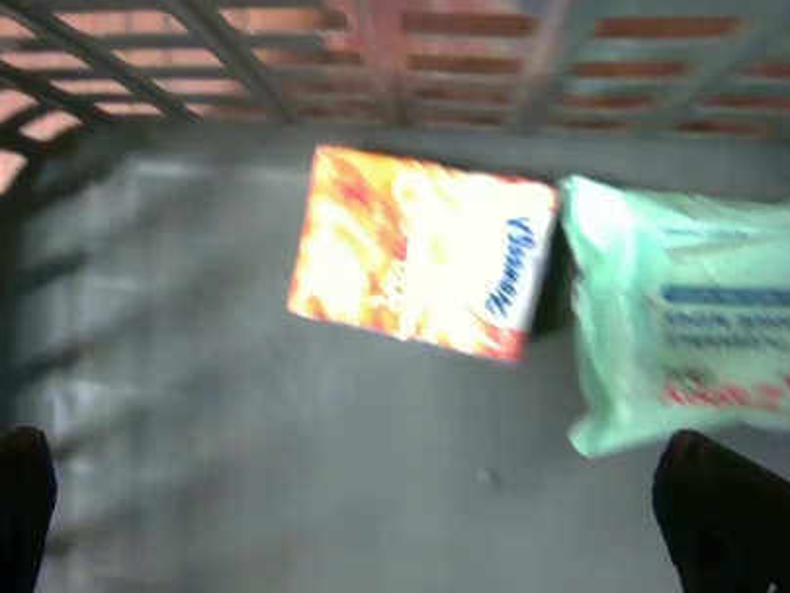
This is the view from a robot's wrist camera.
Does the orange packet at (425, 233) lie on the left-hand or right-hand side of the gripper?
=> right
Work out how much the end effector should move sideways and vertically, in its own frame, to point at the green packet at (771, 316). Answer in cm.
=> 11.6 to the right, 2.1 down
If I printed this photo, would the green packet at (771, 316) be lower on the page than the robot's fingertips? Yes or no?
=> no
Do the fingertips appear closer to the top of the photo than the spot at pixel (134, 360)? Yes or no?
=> no
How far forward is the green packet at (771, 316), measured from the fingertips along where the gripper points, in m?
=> 0.075
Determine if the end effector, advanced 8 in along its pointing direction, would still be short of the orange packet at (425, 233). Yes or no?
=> no
